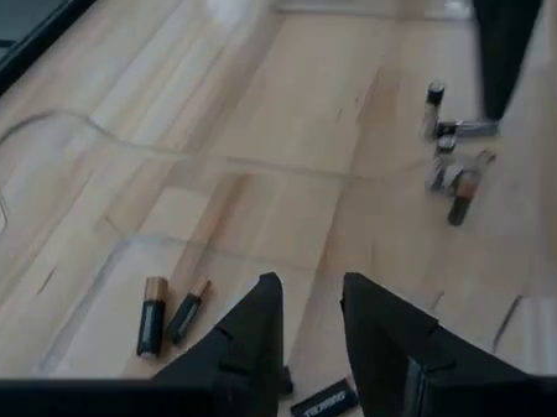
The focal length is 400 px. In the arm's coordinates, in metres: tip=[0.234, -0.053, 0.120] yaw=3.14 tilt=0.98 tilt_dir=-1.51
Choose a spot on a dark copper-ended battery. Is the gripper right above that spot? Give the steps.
Dark copper-ended battery: pixel (151, 321)
Going straight down, the gripper lands at: (312, 397)
Error right in the picture ~ -0.092 m
Error up in the picture ~ 0.045 m
Picture right, in the arm's axes = (cos(yaw), sin(yaw)) = (cos(3.14), sin(3.14)) = (-1.000, 0.002)
Picture up, in the arm's axes = (-sin(yaw), cos(yaw)) = (-0.002, -1.000)
Move = error right * picture right + error up * picture up = -0.092 * (-1.000, 0.002) + 0.045 * (-0.002, -1.000) = (0.092, -0.045) m
Target = tip + move = (0.234, -0.053) + (0.092, -0.045) = (0.326, -0.098) m
Length of the move = sqrt(0.092**2 + (-0.045)**2) = 0.102 m
Lined up (within 0.02 m)? 0.102 >= 0.02, so no
